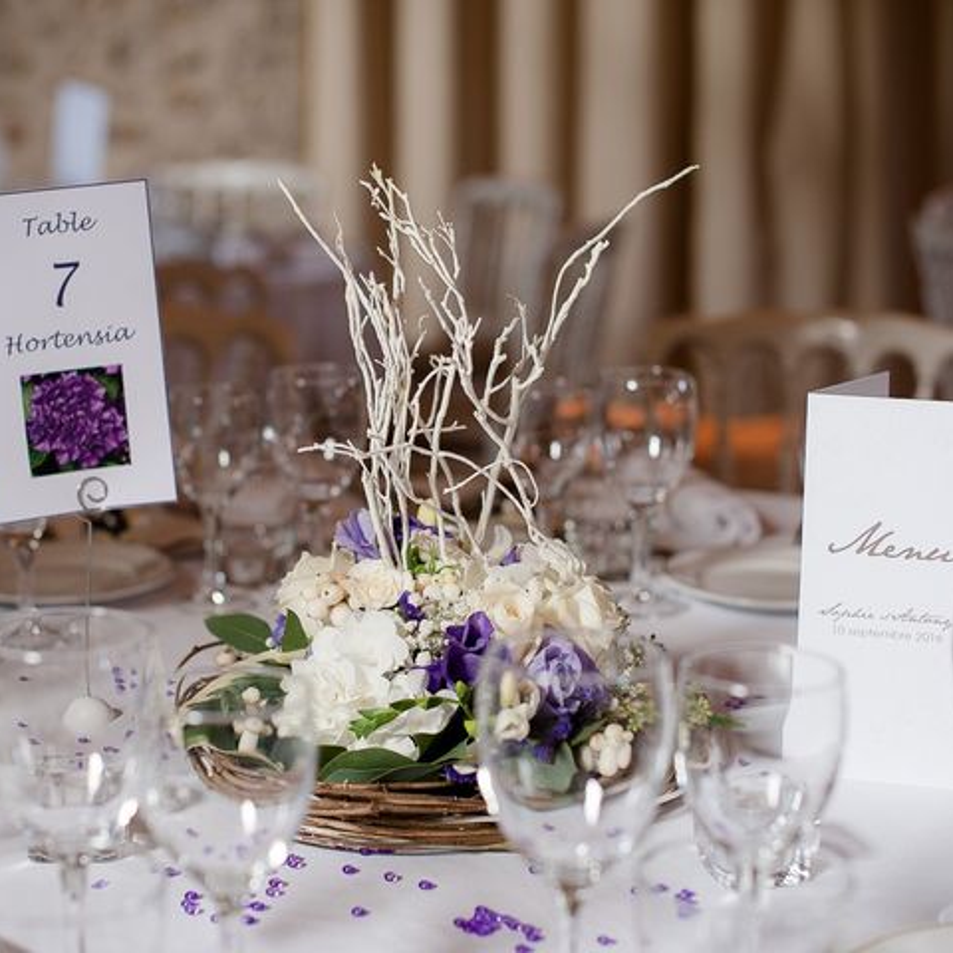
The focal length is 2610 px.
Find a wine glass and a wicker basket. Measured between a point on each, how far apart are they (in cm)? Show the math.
Wine glass: pixel (648, 459), depth ≈ 186.9 cm
Wicker basket: pixel (400, 818), depth ≈ 145.1 cm
Gap across the image ≈ 27.0 cm
Depth gap = 186.9 - 145.1 = 41.8 cm
Distance = √(gap across the image² + depth gap²) = √(27.0² + 41.8²) = 49.8 cm
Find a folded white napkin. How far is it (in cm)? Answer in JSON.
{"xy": [705, 519], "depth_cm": 207.1}
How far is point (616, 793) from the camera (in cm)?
129.4
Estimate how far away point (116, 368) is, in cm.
164.8
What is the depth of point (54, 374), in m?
1.629
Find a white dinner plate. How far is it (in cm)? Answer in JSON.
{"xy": [68, 572], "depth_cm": 195.6}
